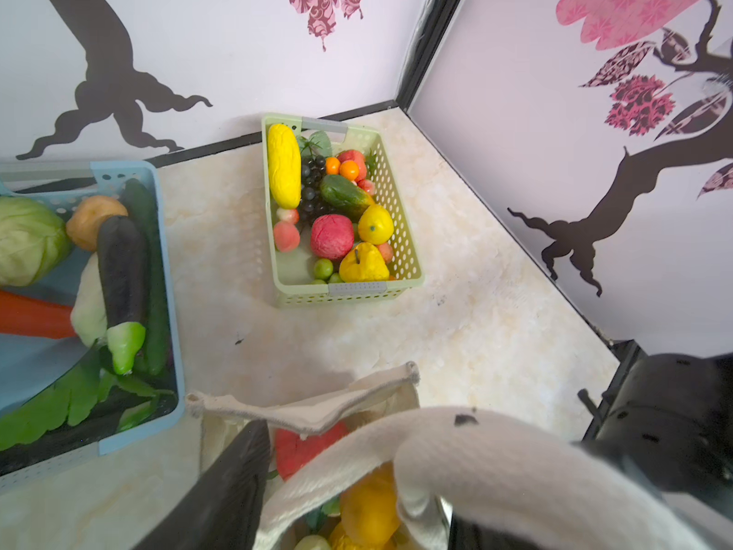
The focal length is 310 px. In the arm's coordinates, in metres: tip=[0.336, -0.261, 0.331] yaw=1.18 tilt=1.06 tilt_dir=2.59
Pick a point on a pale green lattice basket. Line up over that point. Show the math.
Pale green lattice basket: pixel (404, 239)
Where the gripper would land: (276, 466)
Error right in the picture ≈ 0.151 m
Error up in the picture ≈ 0.277 m
Picture right, in the arm's axes = (cos(yaw), sin(yaw)) = (cos(1.18), sin(1.18)) = (0.381, 0.925)
Picture up, in the arm's axes = (-sin(yaw), cos(yaw)) = (-0.925, 0.381)
Move = error right × picture right + error up × picture up = 0.151 × (0.381, 0.925) + 0.277 × (-0.925, 0.381) = (-0.199, 0.245) m
Target = tip + move = (0.336, -0.261) + (-0.199, 0.245) = (0.137, -0.016) m
Distance to move = √((-0.199)² + 0.245²) = 0.316 m
Already lined up (within 0.02 m)? 0.316 ≥ 0.02, so no
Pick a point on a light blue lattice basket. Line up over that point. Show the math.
Light blue lattice basket: pixel (9, 376)
Where the gripper would land: (276, 466)
Error right in the picture ≈ -0.274 m
Error up in the picture ≈ 0.071 m
Picture right, in the arm's axes = (cos(yaw), sin(yaw)) = (cos(1.18), sin(1.18)) = (0.381, 0.925)
Picture up, in the arm's axes = (-sin(yaw), cos(yaw)) = (-0.925, 0.381)
Move = error right × picture right + error up × picture up = -0.274 × (0.381, 0.925) + 0.071 × (-0.925, 0.381) = (-0.170, -0.226) m
Target = tip + move = (0.336, -0.261) + (-0.170, -0.226) = (0.166, -0.487) m
Distance to move = √((-0.170)² + (-0.226)²) = 0.283 m
Already lined up (within 0.02 m)? 0.283 ≥ 0.02, so no
